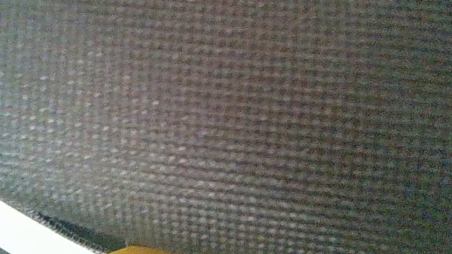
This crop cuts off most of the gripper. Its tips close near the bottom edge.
Please find the distance between the fabric seen at (212, 63) and the gripper's fingertips. Measure in centimetres. -> 5.7cm
